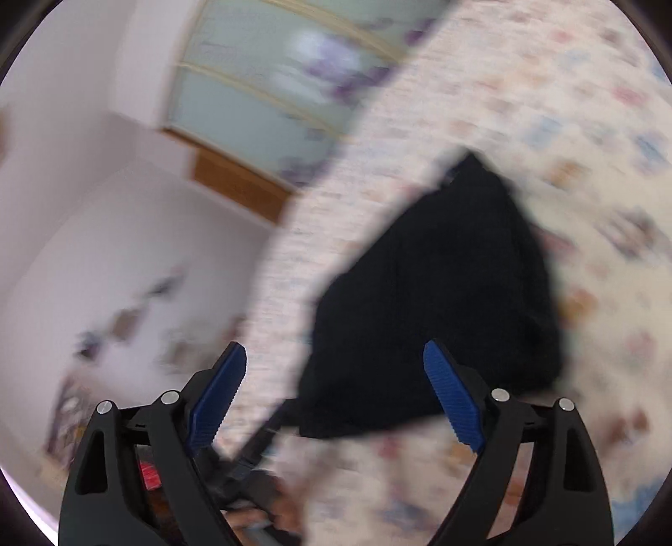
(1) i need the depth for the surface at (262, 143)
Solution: The camera is 7 ft from the surface at (262, 143).
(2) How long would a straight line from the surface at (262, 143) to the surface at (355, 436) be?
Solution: About 8 ft, straight-line.
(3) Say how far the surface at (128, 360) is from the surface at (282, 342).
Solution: ~8 ft
